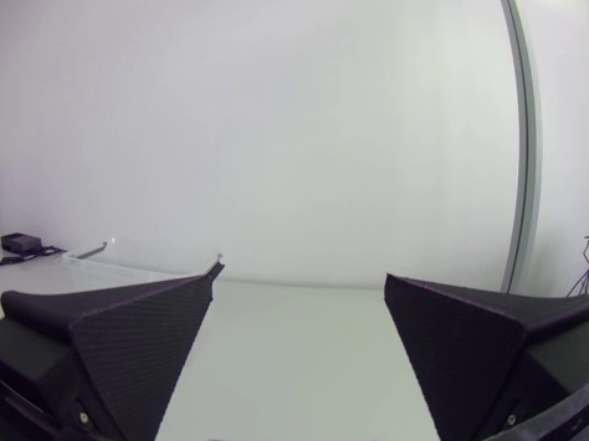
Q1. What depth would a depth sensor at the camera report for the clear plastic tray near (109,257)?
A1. Somewhere near 512 mm.

